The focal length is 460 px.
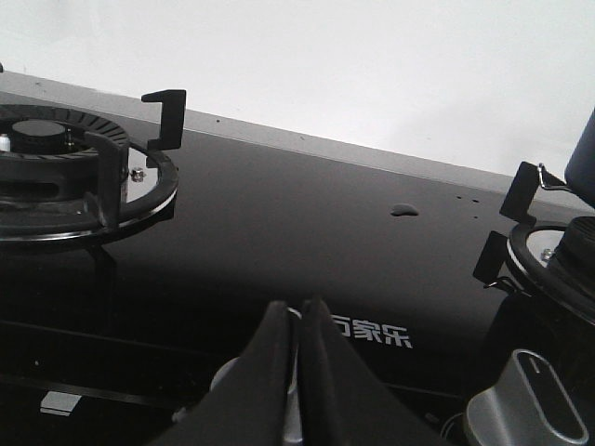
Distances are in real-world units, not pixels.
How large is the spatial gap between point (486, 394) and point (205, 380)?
0.372ft

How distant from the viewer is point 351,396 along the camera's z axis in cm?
7.3

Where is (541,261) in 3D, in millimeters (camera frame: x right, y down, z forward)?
(178, 42, 339)

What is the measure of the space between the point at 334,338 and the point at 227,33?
0.480 metres

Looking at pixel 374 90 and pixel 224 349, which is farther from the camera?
pixel 374 90

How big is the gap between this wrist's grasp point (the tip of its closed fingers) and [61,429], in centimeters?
10.3

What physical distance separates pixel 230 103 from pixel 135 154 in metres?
0.204

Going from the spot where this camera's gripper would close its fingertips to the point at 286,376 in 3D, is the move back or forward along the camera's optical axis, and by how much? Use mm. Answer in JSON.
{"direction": "back", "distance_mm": 32}

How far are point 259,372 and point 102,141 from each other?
19.3 cm

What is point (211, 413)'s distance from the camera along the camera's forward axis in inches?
2.66

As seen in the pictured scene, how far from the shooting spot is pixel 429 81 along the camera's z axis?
1.769 feet

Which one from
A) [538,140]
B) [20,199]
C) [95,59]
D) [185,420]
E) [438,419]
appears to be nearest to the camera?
[185,420]

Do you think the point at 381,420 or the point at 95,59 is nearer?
the point at 381,420

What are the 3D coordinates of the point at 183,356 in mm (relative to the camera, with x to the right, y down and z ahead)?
(-50, 66, 200)

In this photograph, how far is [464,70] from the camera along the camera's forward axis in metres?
0.535

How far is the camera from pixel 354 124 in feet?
1.827

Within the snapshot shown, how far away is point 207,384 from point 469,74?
47.7 centimetres

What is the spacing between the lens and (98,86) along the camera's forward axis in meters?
0.535

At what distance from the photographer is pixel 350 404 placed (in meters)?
0.071

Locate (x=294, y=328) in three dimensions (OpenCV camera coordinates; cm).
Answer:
(-0.1, 2.7, 10.2)

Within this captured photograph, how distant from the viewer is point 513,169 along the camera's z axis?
0.583 m

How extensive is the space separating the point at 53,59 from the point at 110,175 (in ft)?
1.197

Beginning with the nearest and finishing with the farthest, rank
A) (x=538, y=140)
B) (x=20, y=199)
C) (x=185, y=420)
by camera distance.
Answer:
(x=185, y=420) → (x=20, y=199) → (x=538, y=140)

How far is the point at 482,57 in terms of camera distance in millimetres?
529

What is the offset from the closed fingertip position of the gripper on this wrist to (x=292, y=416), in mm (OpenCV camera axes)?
(-1, 32, 24)

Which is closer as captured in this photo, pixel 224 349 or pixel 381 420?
pixel 381 420

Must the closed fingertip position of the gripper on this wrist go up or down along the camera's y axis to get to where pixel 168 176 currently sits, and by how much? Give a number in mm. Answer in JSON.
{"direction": "up", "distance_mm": 54}
